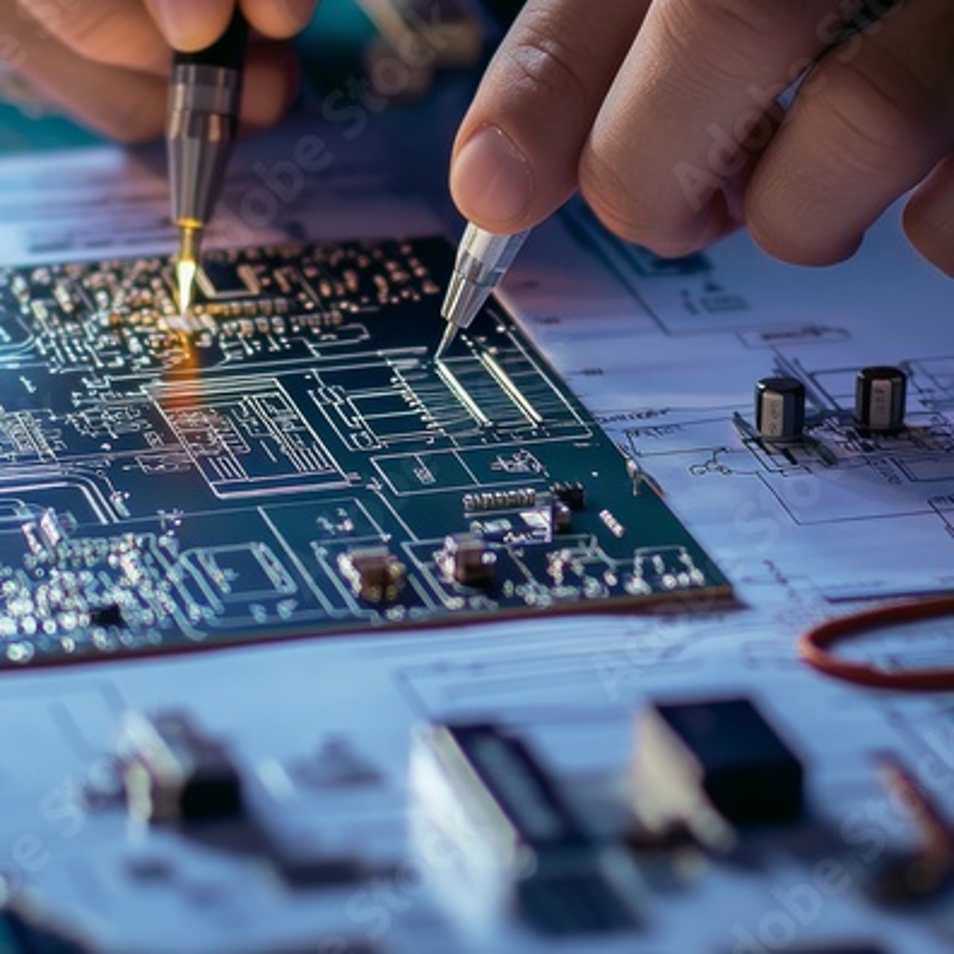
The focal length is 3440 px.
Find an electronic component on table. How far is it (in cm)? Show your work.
Position in the image: (516, 829)
Endpoints: (425, 731), (608, 931)
Span in pixels = √((608 - 425)² + (931 - 731)²) = 271 px
True span ≈ 2.8 cm
Distance = focal length · true span / span in pixels = 3440 · 2.8 / 271 = 35.5 cm
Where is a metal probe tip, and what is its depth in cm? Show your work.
Position in the image: (186, 268)
Endpoints: (184, 314), (189, 227)
Span in pixels = √((189 - 184)² + (314 - 227)²) = 87 px
True span ≈ 1.2 cm
Distance = focal length · true span / span in pixels = 3440 · 1.2 / 87 = 47.4 cm
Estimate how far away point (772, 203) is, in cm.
43.0
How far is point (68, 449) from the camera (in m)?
0.421
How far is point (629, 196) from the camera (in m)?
0.432
